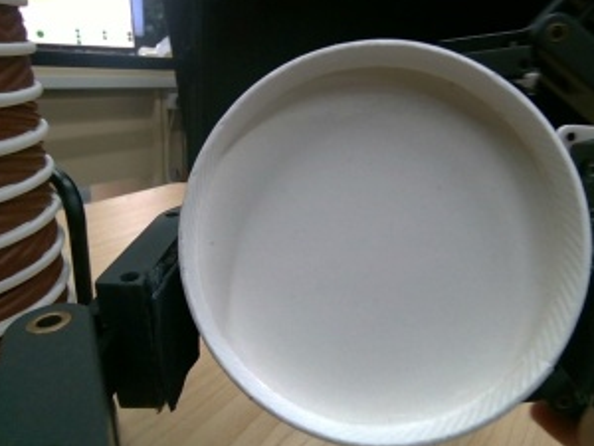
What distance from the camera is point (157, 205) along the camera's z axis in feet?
1.734

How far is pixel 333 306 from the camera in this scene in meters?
0.086

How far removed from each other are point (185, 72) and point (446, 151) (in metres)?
1.498

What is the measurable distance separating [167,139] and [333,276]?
6.078 feet

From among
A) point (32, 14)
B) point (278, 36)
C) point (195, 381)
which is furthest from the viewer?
point (32, 14)

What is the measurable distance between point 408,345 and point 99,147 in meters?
1.757

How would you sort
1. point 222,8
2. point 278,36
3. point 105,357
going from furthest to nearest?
point 222,8, point 278,36, point 105,357

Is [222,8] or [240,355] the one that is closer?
[240,355]

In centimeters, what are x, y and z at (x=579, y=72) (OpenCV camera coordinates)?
(6.5, -3.5, 9.6)

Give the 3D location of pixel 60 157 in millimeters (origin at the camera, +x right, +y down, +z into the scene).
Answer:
(-822, -228, 1530)

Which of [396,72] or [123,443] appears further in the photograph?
[123,443]

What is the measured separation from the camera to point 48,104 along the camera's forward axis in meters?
1.451

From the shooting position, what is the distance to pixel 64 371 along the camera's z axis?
0.064 m

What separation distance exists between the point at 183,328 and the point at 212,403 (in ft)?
0.554

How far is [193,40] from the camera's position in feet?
4.586

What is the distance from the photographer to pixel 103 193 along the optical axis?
2.056 meters

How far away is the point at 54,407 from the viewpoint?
0.058 m

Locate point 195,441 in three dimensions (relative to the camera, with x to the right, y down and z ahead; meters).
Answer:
(-0.050, 0.108, 0.214)

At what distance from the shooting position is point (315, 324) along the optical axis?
0.283 feet

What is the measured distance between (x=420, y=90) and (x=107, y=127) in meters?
1.749

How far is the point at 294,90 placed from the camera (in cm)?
8.6

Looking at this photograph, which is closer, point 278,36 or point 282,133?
point 282,133

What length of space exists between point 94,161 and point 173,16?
614 millimetres
